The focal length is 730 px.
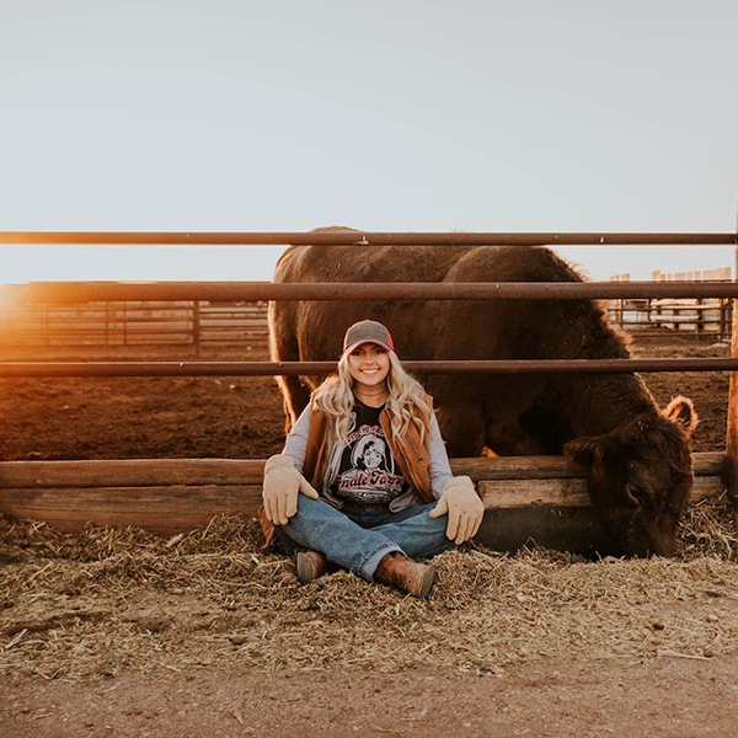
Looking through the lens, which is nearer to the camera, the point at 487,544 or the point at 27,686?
the point at 27,686

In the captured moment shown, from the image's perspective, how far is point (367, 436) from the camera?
3.49 metres

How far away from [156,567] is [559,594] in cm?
182

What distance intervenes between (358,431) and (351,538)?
56 cm

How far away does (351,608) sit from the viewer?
9.52ft

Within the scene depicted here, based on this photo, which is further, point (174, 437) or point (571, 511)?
point (174, 437)

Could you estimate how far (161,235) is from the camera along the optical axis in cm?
402

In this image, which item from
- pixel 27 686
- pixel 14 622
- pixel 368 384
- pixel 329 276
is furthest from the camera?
pixel 329 276

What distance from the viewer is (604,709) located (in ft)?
7.25

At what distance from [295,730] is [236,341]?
58.5ft

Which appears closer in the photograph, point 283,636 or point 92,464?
point 283,636

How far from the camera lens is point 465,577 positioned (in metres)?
3.12

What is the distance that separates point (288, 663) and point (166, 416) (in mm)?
6501

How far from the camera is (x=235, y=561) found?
3430mm

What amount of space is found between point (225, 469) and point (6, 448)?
3706 mm

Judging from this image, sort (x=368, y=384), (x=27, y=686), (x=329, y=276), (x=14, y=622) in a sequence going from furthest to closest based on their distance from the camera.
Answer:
(x=329, y=276) → (x=368, y=384) → (x=14, y=622) → (x=27, y=686)

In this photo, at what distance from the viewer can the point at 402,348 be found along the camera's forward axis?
5434 millimetres

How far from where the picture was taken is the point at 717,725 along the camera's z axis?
212cm

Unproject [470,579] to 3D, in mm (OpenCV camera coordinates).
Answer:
(433, 900, 3127)

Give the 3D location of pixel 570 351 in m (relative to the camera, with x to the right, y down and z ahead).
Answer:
(1.25, -0.11, 4.57)

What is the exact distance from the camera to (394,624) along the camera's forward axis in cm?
278

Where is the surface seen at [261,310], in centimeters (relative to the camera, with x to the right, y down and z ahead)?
(-342, -185, 2327)

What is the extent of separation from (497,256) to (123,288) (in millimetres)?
2604
